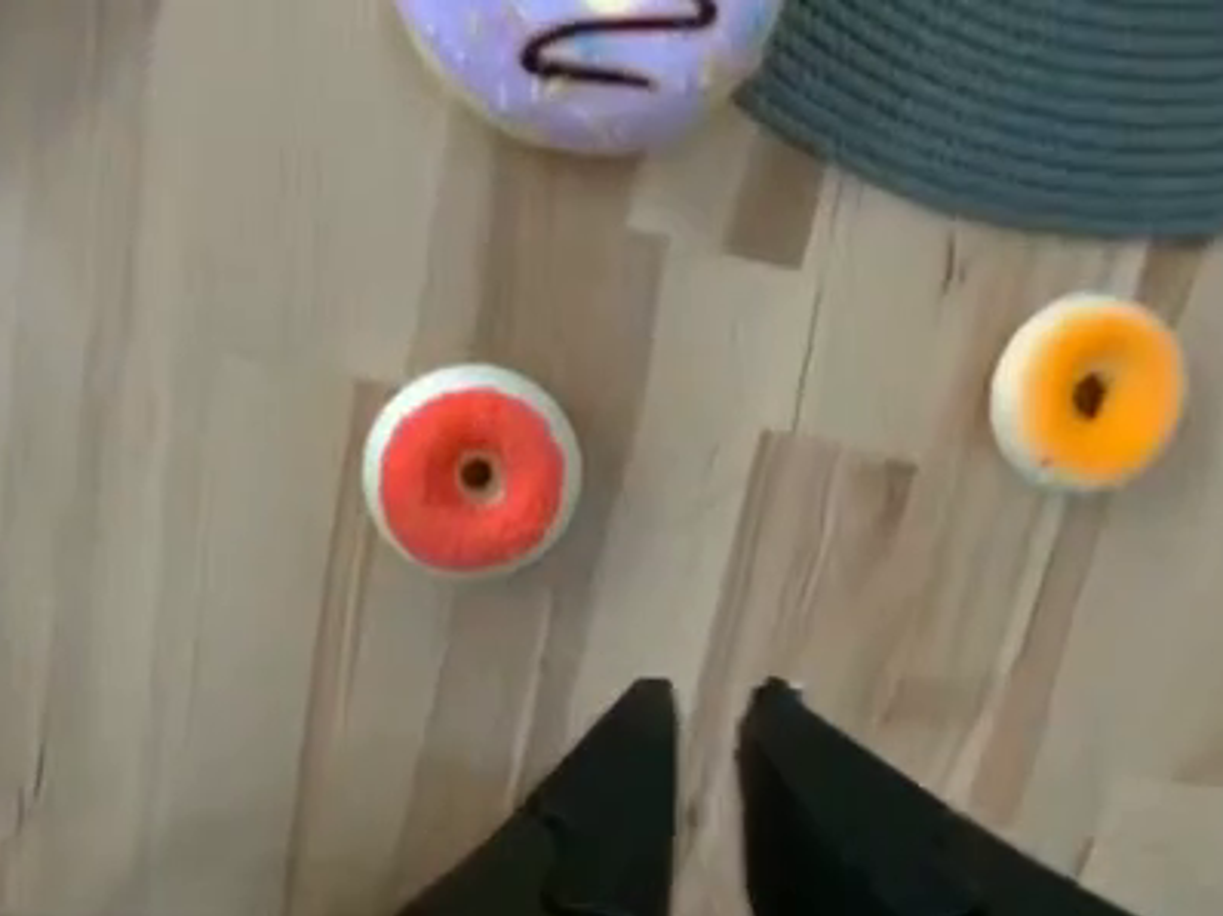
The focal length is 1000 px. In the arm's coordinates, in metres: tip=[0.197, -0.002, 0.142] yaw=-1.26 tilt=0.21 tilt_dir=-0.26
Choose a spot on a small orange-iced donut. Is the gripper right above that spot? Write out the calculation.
Small orange-iced donut: at (1092, 364)
Spot straight below the gripper: (604, 536)
Offset right in the image ~ 0.121 m
Offset up in the image ~ 0.044 m
Image right, in the arm's axes = (cos(yaw), sin(yaw)) = (cos(-1.26), sin(-1.26)) = (0.306, -0.952)
Image up, in the arm's axes = (-sin(yaw), cos(yaw)) = (0.952, 0.306)
Move = offset right * image right + offset up * image up = 0.121 * (0.306, -0.952) + 0.044 * (0.952, 0.306) = (0.079, -0.102) m
Target = tip + move = (0.197, -0.002) + (0.079, -0.102) = (0.276, -0.104) m
Distance to move = sqrt(0.079**2 + (-0.102)**2) = 0.129 m
Lined up (within 0.02 m)? 0.129 >= 0.02, so no
